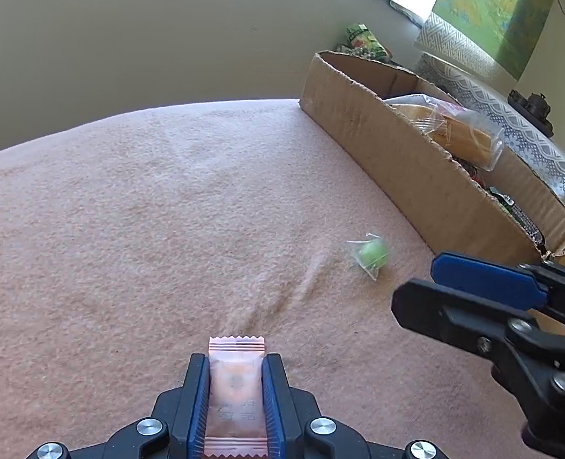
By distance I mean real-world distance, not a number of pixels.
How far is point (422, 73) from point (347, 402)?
127.2cm

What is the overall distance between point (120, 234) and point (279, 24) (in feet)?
2.328

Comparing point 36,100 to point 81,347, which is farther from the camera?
point 36,100

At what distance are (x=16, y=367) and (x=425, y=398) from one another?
181 mm

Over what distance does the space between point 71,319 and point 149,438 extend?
0.077 meters

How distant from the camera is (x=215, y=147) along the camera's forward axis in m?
0.224

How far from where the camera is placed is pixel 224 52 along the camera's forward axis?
0.638 metres

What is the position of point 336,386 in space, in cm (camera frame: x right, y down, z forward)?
(2.5, 6.5, 12.6)

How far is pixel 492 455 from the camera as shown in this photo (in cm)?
11.5

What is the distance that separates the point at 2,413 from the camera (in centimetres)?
7.5

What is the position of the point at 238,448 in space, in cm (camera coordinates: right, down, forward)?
(-1.2, 7.0, 8.9)

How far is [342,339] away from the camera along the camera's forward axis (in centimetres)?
14.4

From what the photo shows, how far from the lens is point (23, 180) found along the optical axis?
0.518 feet

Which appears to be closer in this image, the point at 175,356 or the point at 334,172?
the point at 175,356

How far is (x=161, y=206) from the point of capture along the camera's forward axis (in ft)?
0.562

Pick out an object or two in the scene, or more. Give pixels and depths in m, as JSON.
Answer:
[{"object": "pink wrapped snack", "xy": [235, 394], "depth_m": 0.104}, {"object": "pink blanket", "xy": [55, 256], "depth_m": 0.131}]

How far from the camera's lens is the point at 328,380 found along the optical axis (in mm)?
127

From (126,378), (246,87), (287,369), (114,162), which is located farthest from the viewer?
(246,87)
